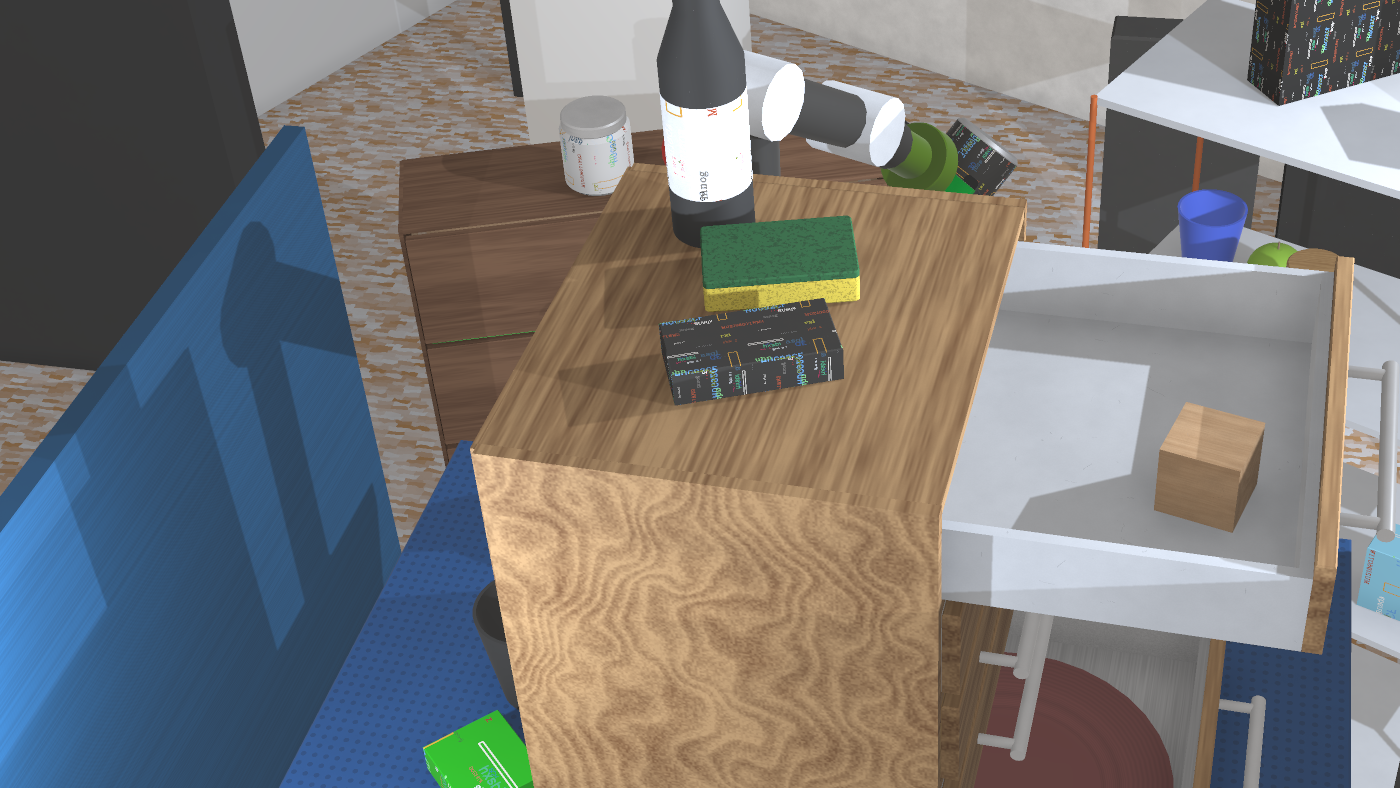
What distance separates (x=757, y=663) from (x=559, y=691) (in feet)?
0.518

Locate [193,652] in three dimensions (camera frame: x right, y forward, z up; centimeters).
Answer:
(-42.5, 167.7, -21.7)

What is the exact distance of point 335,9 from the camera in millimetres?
4358

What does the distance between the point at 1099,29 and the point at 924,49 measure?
441mm

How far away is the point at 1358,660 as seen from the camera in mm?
2849

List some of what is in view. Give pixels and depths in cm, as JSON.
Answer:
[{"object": "sponge", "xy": [779, 263], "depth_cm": 135.9}, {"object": "box", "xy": [751, 351], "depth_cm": 128.6}]

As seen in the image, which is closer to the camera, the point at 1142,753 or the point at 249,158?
the point at 1142,753

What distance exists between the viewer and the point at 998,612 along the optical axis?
1.496 metres

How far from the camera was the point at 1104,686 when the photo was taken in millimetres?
1619

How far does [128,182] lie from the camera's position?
3.309m

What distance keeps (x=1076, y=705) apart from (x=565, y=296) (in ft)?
1.818

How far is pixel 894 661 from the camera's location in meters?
1.278

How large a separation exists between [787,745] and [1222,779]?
0.415 m

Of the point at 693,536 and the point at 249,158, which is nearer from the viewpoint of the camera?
the point at 693,536

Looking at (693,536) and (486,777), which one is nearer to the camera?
(693,536)

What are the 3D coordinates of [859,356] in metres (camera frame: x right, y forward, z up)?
(0.105, 1.315, 0.025)

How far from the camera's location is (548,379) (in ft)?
4.330

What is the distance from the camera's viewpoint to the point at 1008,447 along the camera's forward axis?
4.458ft
